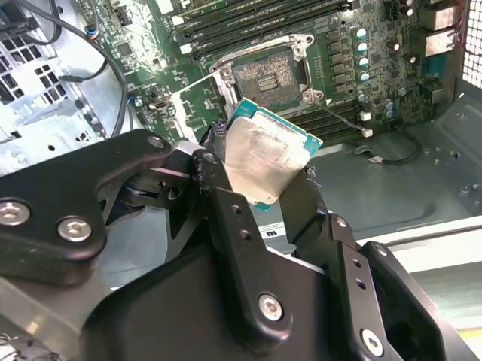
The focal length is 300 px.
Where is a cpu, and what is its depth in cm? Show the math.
Position in the image: (263, 150)
Edges: (225, 136), (295, 176)
Span in the image = √((295 − 225)² + (176 − 136)²) = 81 px
Physical span ≈ 4.1 cm
Depth = focal length × physical span ÷ span in the image = 300 × 4.1 ÷ 81 = 15.2 cm
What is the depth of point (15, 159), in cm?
26.1
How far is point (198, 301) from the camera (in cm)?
6.3
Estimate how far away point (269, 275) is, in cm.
7.0
